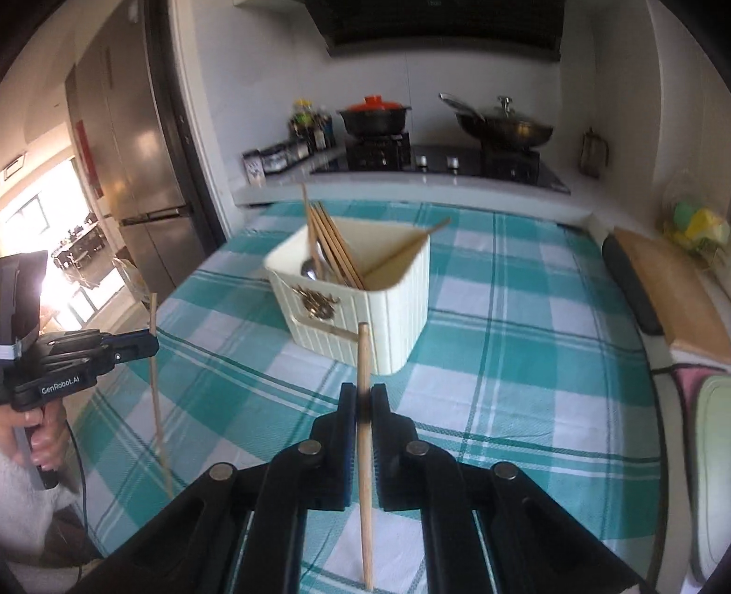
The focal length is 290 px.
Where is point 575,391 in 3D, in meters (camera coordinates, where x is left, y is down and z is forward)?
(-0.252, 0.108, 0.261)

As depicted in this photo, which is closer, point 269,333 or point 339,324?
point 339,324

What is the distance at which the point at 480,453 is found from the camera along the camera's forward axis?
235 millimetres

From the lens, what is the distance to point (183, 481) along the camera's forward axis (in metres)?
0.23

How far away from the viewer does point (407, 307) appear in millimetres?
287

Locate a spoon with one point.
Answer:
(311, 270)

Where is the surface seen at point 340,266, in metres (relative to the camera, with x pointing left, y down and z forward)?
(0.031, -0.038, 0.354)

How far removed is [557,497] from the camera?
0.18 m

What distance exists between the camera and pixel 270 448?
0.26 metres

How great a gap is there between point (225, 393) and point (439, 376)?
0.27m

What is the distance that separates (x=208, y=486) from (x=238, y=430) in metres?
0.28

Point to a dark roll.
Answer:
[630,282]

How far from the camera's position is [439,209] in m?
0.64

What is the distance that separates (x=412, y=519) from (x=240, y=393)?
246 mm

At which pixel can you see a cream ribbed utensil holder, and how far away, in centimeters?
(400, 310), 26.9 centimeters

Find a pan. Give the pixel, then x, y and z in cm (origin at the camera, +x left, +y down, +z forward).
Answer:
(504, 126), at (-37.5, -46.8, 60.8)

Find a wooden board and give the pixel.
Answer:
(670, 300)

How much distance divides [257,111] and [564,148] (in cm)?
118.5

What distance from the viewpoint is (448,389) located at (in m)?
0.30

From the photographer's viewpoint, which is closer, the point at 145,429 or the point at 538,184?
the point at 145,429

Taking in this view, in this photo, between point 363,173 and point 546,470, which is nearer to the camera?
point 546,470

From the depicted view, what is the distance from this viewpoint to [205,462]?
0.810 ft
